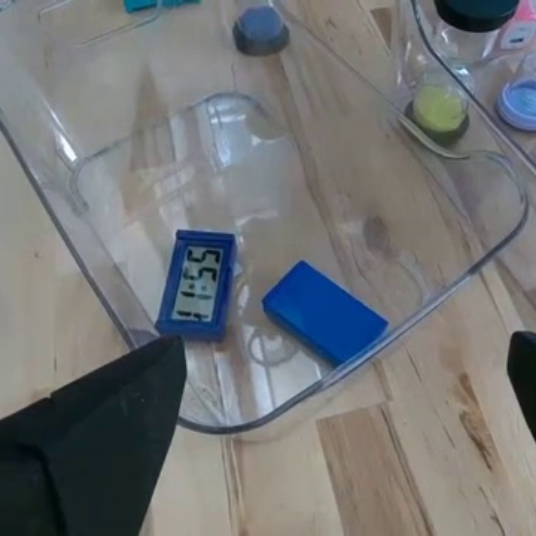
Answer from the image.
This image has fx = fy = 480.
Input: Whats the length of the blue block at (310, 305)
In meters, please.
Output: 0.059 meters.
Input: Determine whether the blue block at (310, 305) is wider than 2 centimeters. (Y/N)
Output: Y.
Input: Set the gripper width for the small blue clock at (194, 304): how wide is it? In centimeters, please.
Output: 3.5 centimeters.
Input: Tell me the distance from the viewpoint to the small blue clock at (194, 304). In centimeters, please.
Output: 26.3 centimeters.
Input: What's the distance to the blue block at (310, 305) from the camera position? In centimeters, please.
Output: 26.2 centimeters.
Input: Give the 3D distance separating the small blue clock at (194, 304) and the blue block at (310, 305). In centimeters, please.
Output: 6.3 centimeters.
